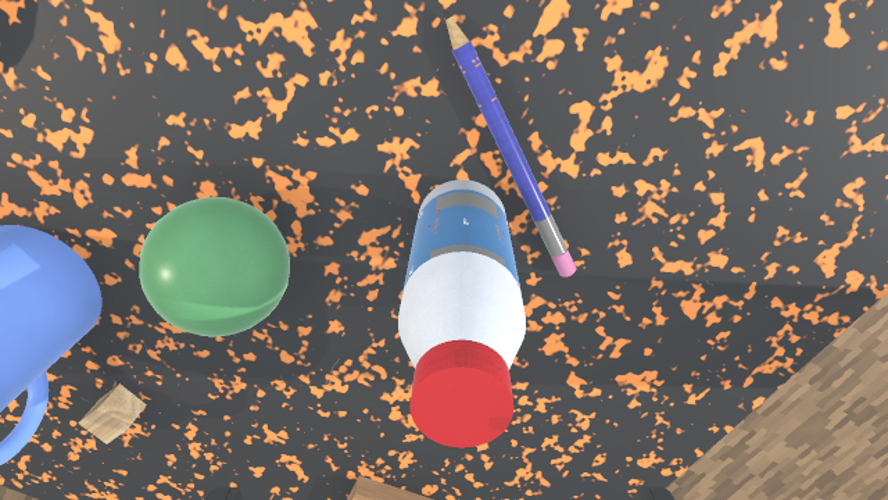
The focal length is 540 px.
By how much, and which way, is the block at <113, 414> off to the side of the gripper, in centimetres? Roughly 19.5 centimetres left.
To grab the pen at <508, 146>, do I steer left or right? Looks like right.
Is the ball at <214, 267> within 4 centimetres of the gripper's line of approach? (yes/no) No.
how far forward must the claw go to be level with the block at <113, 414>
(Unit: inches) Still 6.1 inches.
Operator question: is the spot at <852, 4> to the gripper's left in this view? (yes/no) No.
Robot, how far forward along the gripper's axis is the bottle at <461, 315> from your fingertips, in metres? 0.055 metres.
